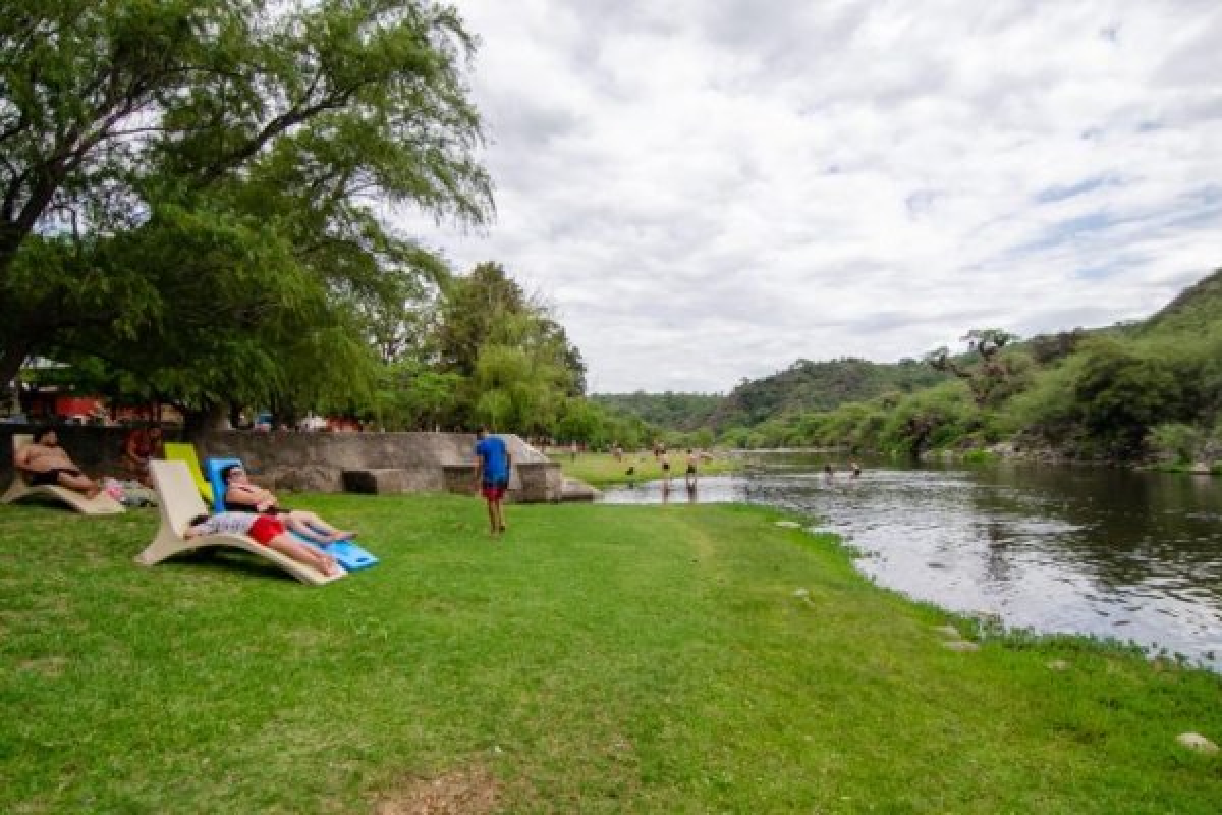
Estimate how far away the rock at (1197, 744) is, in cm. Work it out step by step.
Edges: (1176, 736), (1219, 749)
Physical span ≈ 36.0 cm
Apparent span = √((1219 − 1176)² + (749 − 736)²) = 45 px
Focal length ≈ 730 px
Depth = focal length × physical span / apparent span = 730 × 36.0 / 45 = 584.0 cm
